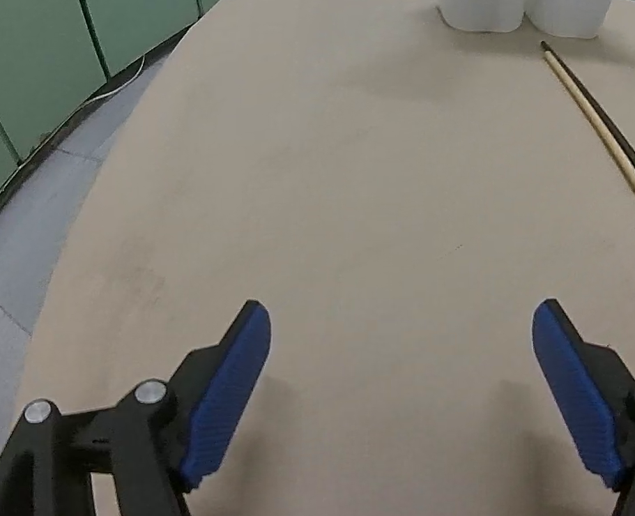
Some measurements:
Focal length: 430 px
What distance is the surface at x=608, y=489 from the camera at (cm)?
The camera is 9.8 cm from the surface at x=608, y=489.

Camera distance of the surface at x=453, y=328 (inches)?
The camera is 5.7 in from the surface at x=453, y=328.

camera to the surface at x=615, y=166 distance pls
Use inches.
Approximately 6.9 in.

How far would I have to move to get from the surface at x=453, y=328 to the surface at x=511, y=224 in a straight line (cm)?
Close to 5.6 cm.

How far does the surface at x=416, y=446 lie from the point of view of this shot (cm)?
I'd say 12.3 cm.

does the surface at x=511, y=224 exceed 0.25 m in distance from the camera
no

